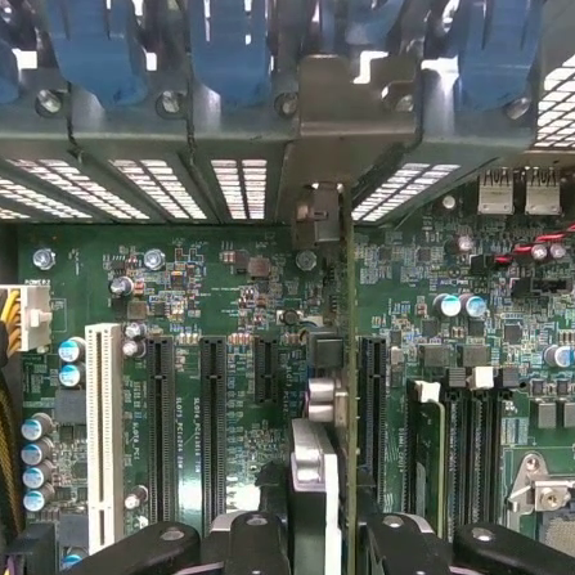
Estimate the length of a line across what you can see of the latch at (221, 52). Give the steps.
Real size: about 1.2 cm
Edge pixels: (193, 55), (268, 49)
Size in the image = sqrt((268 - 193)^2 + (55 - 49)^2) = 75 px
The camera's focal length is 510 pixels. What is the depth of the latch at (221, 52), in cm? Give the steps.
Distance from the camera = focal length * real size / size in the image = 510 * 1.2 / 75 = 8.2 cm
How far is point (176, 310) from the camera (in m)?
0.201
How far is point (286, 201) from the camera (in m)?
0.150
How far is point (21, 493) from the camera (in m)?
0.196
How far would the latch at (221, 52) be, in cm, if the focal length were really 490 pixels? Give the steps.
Distance from the camera = focal length * real size / size in the image = 490 * 1.2 / 75 = 7.8 cm
